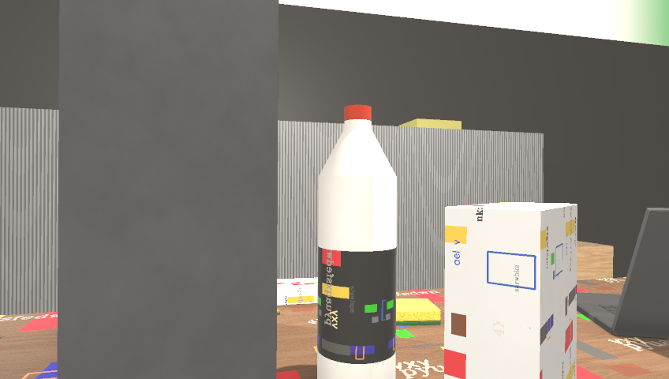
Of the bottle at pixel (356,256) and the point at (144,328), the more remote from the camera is the bottle at pixel (356,256).
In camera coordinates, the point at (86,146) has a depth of 12.3 inches.
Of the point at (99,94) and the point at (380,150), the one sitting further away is the point at (380,150).
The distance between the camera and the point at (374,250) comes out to 16.6 inches.
